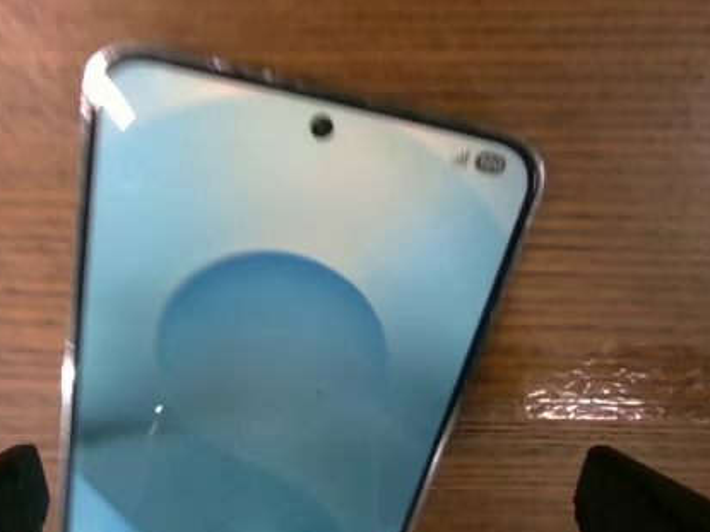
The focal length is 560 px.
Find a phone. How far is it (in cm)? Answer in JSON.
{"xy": [307, 216], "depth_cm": 9.2}
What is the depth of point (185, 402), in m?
0.104
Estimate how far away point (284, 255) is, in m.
0.095
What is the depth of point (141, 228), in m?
0.094
